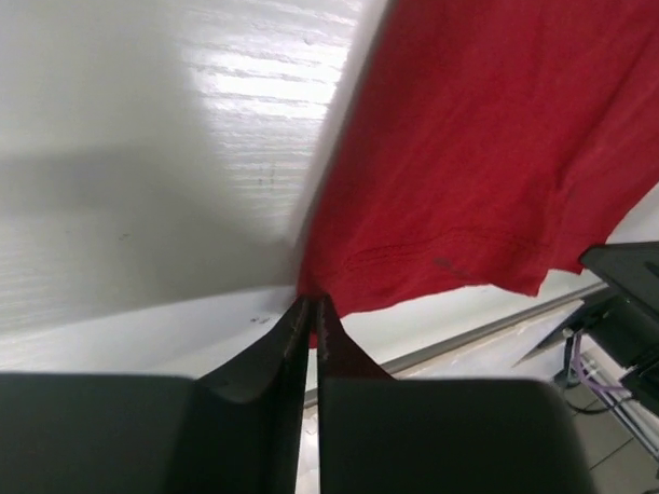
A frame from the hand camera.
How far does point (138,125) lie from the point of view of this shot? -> The camera is 8.6 cm from point (138,125).
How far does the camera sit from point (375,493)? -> It's about 2.8 cm away.
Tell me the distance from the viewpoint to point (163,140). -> Estimated at 9.1 cm.
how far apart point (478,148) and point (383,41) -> About 6.1 cm.
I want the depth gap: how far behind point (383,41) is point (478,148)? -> My estimate is 4.6 cm.
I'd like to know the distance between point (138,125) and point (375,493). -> Roughly 8.2 cm in a straight line.
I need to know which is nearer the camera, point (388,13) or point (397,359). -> Point (388,13) is closer to the camera.
